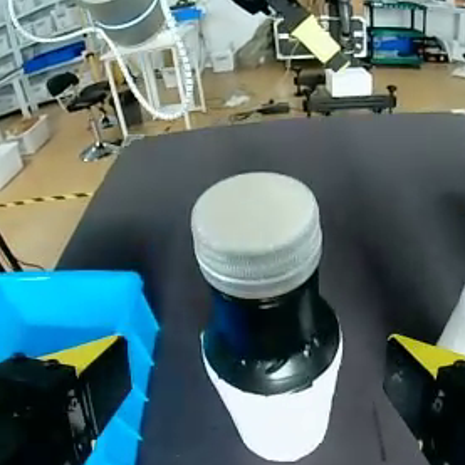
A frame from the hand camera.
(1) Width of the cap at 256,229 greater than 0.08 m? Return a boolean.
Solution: False
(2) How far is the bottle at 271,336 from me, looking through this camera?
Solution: 0.114 m
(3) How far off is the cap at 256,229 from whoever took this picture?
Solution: 0.097 m
